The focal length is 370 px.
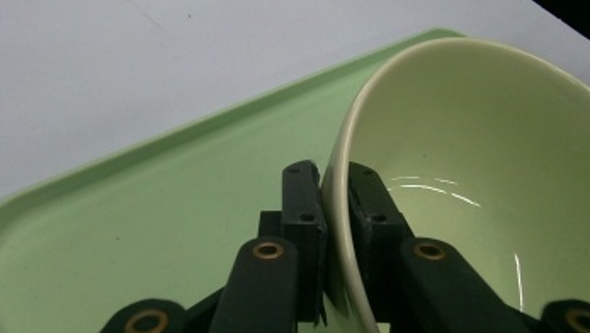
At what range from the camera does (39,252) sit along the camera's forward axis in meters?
0.15

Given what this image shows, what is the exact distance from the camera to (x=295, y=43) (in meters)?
0.27

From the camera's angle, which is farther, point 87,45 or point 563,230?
point 87,45

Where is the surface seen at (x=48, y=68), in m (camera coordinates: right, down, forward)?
(-0.137, -0.054, 0.200)

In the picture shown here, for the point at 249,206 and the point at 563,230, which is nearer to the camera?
the point at 563,230

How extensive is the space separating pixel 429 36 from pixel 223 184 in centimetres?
23.0

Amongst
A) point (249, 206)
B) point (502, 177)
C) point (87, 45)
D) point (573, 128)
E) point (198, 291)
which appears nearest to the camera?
point (573, 128)

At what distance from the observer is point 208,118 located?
0.643 ft

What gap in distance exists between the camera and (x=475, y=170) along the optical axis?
5.39 inches

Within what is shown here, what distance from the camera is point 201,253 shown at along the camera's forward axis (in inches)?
6.46

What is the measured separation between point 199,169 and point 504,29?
35.7 cm

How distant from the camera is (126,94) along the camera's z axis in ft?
0.67

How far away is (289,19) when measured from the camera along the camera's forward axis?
0.944ft

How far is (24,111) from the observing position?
181 mm

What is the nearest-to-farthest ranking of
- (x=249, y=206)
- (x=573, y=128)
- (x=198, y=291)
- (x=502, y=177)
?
(x=573, y=128)
(x=502, y=177)
(x=198, y=291)
(x=249, y=206)

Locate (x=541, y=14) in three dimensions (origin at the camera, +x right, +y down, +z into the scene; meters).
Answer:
(0.286, -0.177, 0.432)

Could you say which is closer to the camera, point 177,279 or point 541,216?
point 541,216

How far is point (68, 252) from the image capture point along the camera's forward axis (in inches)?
5.87

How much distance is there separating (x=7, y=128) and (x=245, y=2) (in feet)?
0.61

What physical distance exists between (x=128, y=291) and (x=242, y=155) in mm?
87

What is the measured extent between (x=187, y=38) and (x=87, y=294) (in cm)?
17.1

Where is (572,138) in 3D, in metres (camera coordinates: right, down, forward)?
(0.085, -0.009, 0.114)

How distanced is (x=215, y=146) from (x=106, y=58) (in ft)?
0.29
